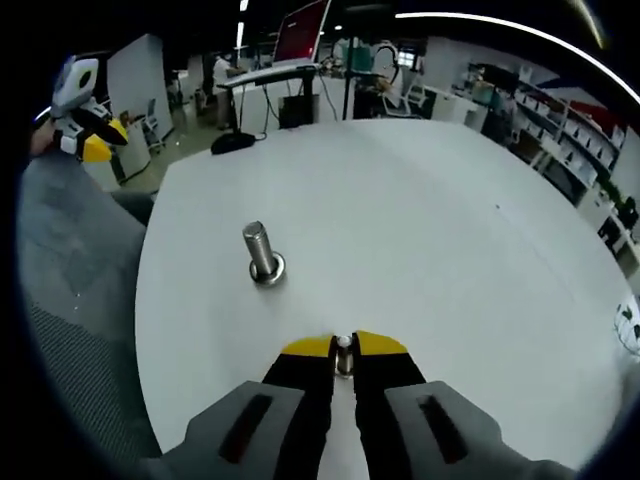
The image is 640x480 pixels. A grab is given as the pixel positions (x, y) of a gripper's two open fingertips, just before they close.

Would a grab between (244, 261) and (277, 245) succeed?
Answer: Yes

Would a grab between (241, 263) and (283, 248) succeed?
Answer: Yes

